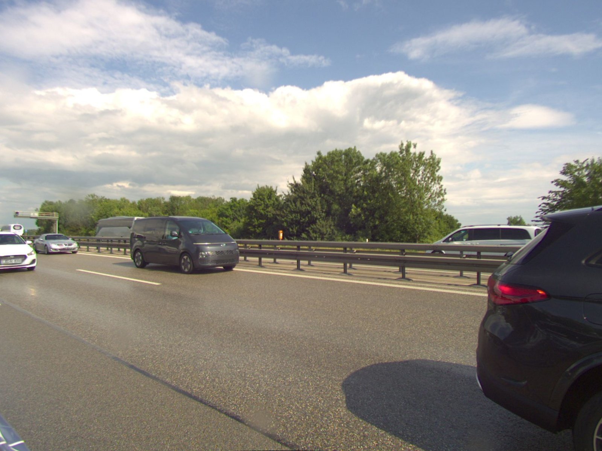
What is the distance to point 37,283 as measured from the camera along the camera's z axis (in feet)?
34.0

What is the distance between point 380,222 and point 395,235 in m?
2.76

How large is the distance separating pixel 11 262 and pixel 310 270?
35.9 ft

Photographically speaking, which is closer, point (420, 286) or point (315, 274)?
point (420, 286)

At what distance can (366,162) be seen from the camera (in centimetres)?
4471

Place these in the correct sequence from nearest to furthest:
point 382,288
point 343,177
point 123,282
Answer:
1. point 382,288
2. point 123,282
3. point 343,177

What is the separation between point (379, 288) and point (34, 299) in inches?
307

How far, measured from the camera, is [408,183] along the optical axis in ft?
121

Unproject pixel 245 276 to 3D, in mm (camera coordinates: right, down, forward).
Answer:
(-1755, 1571, 11831)

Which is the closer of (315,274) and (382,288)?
(382,288)

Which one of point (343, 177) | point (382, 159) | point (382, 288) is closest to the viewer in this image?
point (382, 288)

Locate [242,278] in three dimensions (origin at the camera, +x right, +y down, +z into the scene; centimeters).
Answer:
(-178, 156, 1134)

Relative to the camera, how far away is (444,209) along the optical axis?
129ft

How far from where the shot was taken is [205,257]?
41.0 ft

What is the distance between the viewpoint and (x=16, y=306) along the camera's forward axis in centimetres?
715

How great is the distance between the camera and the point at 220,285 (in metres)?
9.88

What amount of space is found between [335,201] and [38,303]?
1510 inches

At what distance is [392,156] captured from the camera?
4143 cm

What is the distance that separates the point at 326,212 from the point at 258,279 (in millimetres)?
35029

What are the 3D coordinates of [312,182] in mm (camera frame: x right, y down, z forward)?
(1359, -4948, 44914)

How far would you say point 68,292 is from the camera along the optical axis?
29.4 ft

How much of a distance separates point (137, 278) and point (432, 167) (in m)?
32.9

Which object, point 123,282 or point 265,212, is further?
point 265,212
